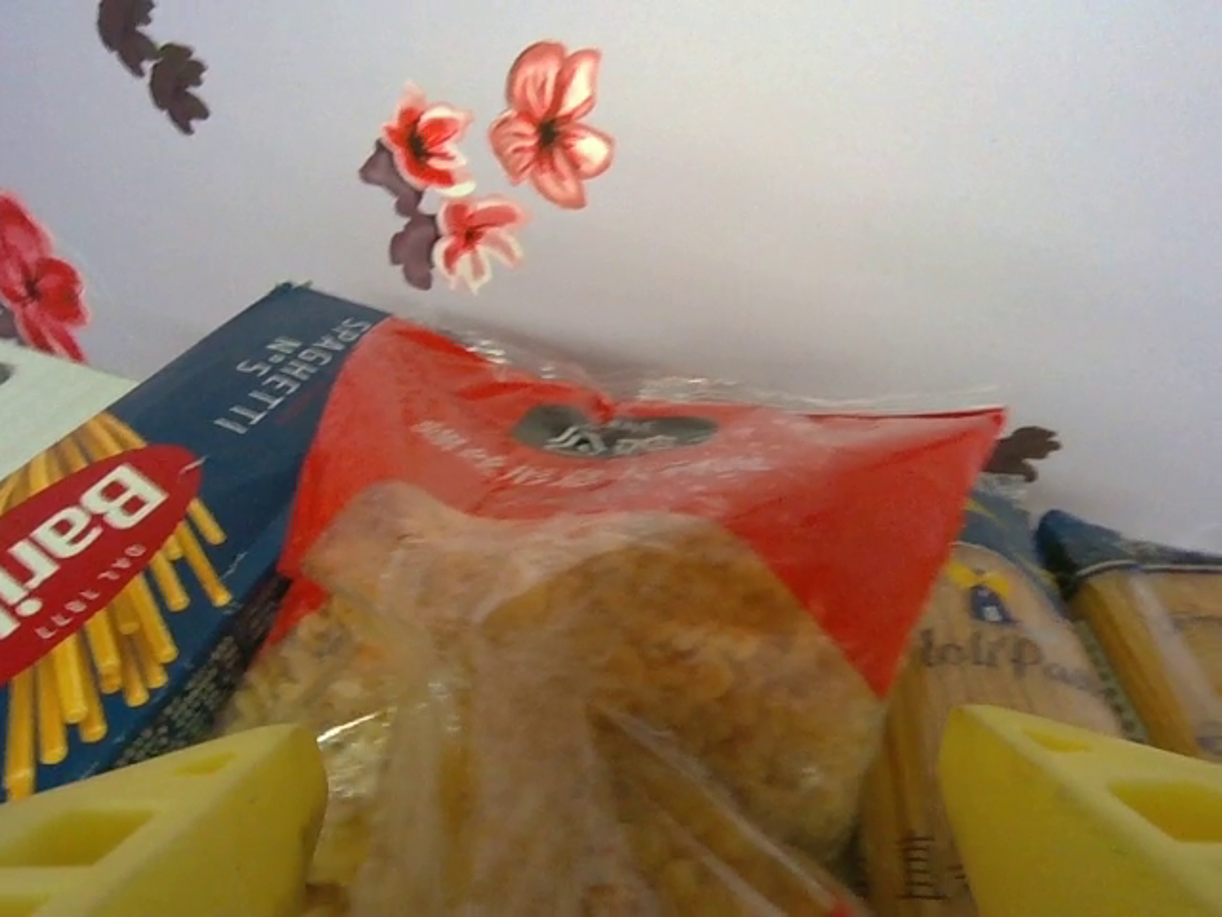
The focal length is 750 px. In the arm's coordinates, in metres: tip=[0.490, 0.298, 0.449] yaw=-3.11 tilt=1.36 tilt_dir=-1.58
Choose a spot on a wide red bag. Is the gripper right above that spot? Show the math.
Wide red bag: pixel (650, 554)
Spot straight below the gripper: (582, 885)
Offset right in the picture ~ 0.005 m
Offset up in the picture ~ 0.040 m
Picture right, in the arm's axes = (cos(yaw), sin(yaw)) = (cos(-3.11), sin(-3.11)) = (-1.000, -0.032)
Picture up, in the arm's axes = (-sin(yaw), cos(yaw)) = (0.032, -1.000)
Move = offset right * picture right + offset up * picture up = 0.005 * (-1.000, -0.032) + 0.040 * (0.032, -1.000) = (-0.004, -0.040) m
New position = tip + move = (0.490, 0.298) + (-0.004, -0.040) = (0.486, 0.258) m
Length of the move = sqrt((-0.004)**2 + (-0.040)**2) = 0.040 m
Lined up (within 0.02 m)? 0.040 >= 0.02, so no
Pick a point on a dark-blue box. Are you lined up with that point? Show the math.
Dark-blue box: pixel (134, 516)
Spot straight below the gripper: (582, 885)
Offset right in the picture ~ -0.102 m
Offset up in the picture ~ 0.069 m
Picture right, in the arm's axes = (cos(yaw), sin(yaw)) = (cos(-3.11), sin(-3.11)) = (-1.000, -0.032)
Picture up, in the arm's axes = (-sin(yaw), cos(yaw)) = (0.032, -1.000)
Move = offset right * picture right + offset up * picture up = -0.102 * (-1.000, -0.032) + 0.069 * (0.032, -1.000) = (0.104, -0.066) m
New position = tip + move = (0.490, 0.298) + (0.104, -0.066) = (0.594, 0.232) m
Length of the move = sqrt(0.104**2 + (-0.066)**2) = 0.123 m
Lined up (within 0.02 m)? 0.123 >= 0.02, so no
